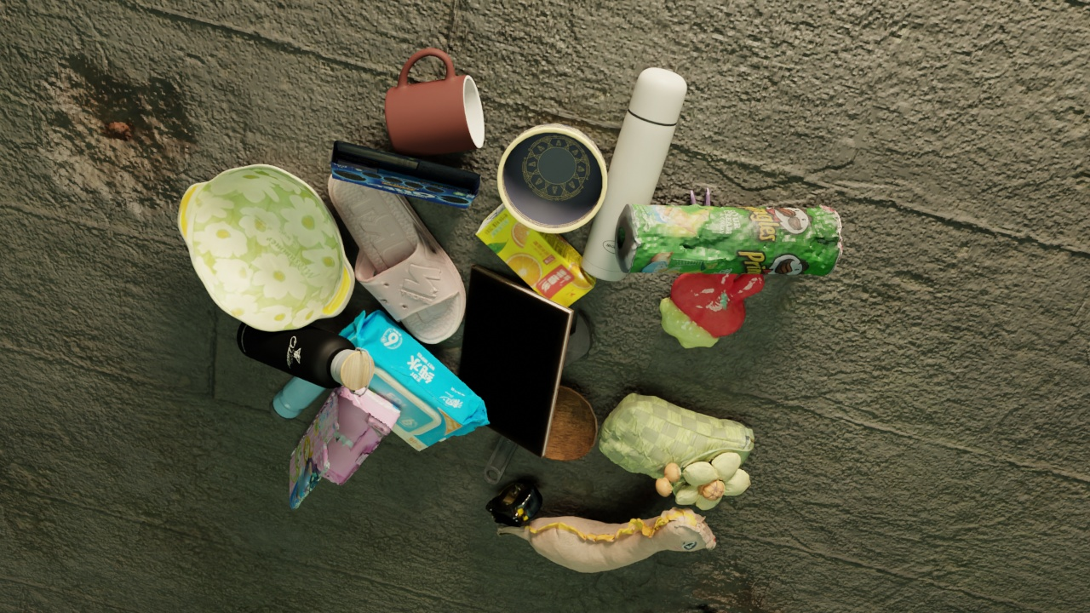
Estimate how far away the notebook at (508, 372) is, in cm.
93.7
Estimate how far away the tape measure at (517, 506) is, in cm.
104.8
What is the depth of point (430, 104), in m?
0.755
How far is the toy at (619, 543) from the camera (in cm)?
101.0
